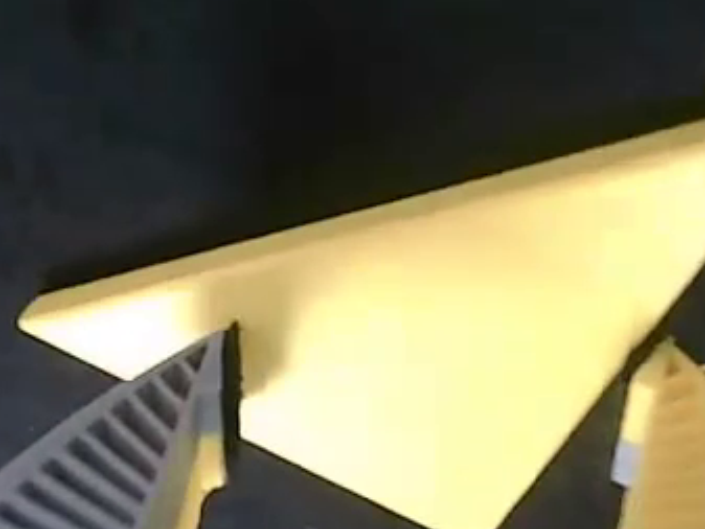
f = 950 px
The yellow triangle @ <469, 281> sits 12.2 cm from the camera.
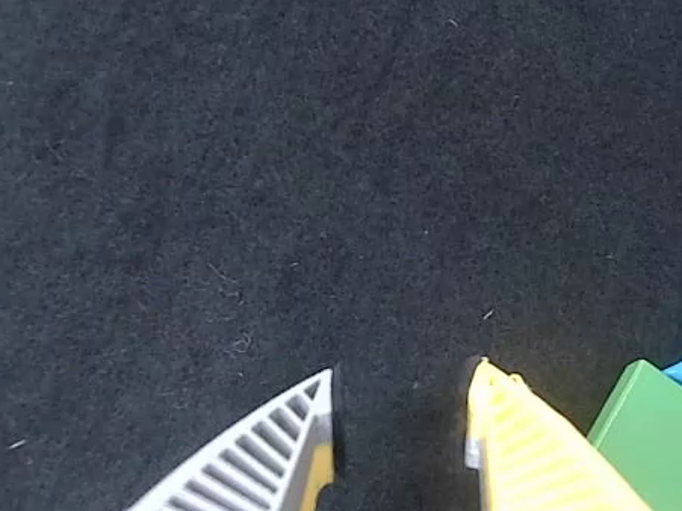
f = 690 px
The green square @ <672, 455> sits 15.7 cm from the camera.
